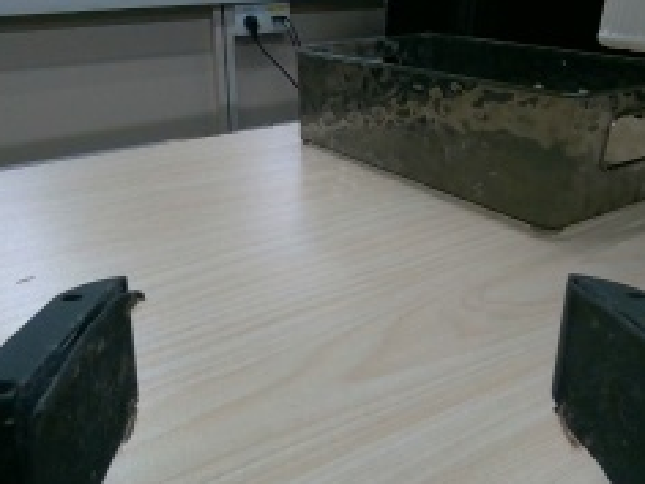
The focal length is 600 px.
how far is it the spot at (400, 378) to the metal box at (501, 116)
Around 18.9 centimeters.
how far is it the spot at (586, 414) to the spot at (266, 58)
Around 177.3 centimeters.
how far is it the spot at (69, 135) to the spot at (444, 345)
Around 151.3 centimeters.
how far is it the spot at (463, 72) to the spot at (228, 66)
Around 128.9 centimeters.
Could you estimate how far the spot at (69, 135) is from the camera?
Around 154.2 centimeters.
